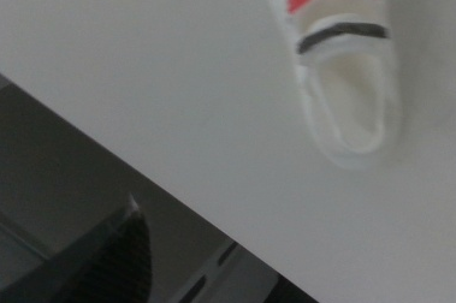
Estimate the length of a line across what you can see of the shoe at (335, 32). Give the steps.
Physical span ≈ 4.8 cm
Edges: (286, 40), (389, 24)
Span in the image = sqrt((389 - 286)^2 + (40 - 24)^2) = 104 px
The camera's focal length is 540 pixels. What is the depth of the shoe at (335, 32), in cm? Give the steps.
Depth = focal length * physical span / span in the image = 540 * 4.8 / 104 = 24.9 cm
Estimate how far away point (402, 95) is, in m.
0.284
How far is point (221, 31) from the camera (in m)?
0.280
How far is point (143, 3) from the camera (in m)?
0.278
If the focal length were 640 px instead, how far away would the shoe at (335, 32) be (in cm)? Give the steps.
Depth = focal length * physical span / span in the image = 640 * 4.8 / 104 = 29.5 cm
